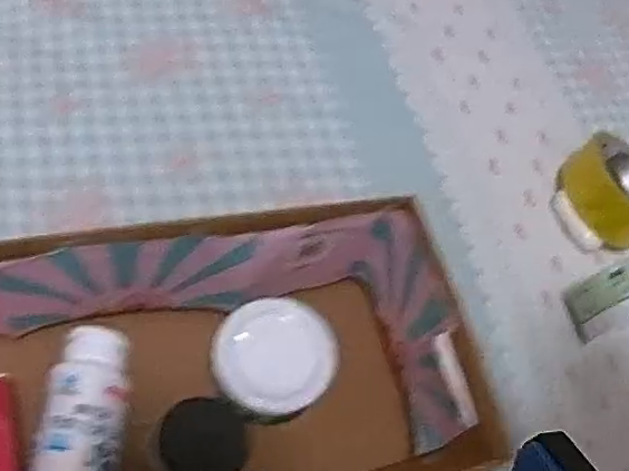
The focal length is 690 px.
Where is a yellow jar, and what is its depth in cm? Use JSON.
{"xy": [611, 188], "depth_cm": 50.7}
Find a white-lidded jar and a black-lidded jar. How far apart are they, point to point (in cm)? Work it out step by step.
White-lidded jar: pixel (273, 352), depth ≈ 40.8 cm
Black-lidded jar: pixel (201, 441), depth ≈ 39.0 cm
Gap in the image plane ≈ 6.6 cm
Depth gap = 40.8 − 39.0 = 1.8 cm
Straight-line distance = √(gap in the image plane² + depth gap²) = √(6.6² + 1.8²) = 6.8 cm
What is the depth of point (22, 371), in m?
0.426
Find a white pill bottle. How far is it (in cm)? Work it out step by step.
Pixel: (78, 422)
Opposite edges: (41, 412), (125, 428)
Size in the image = √((125 − 41)² + (428 − 412)²) = 86 px
Physical size ≈ 5.0 cm
Distance = focal length × physical size / size in the image = 690 × 5.0 / 86 = 40.1 cm
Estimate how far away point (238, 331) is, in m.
0.411
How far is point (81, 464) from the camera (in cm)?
37.2
